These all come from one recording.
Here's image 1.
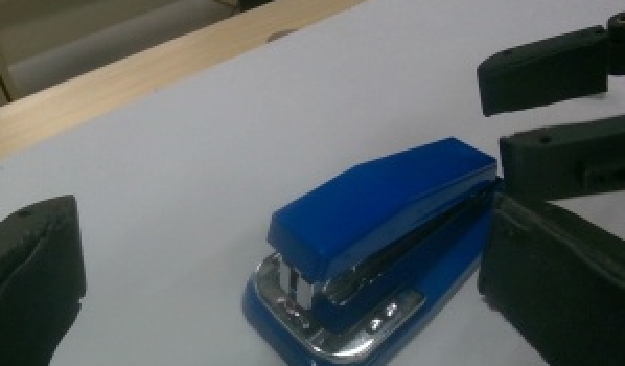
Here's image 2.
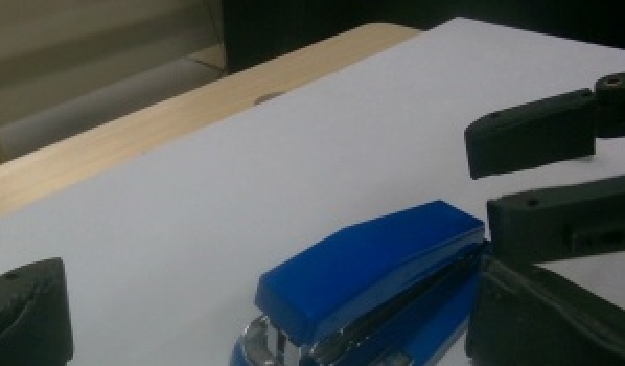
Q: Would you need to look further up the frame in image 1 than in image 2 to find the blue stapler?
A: yes
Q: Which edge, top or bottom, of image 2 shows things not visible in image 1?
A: top
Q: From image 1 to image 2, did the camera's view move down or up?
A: up
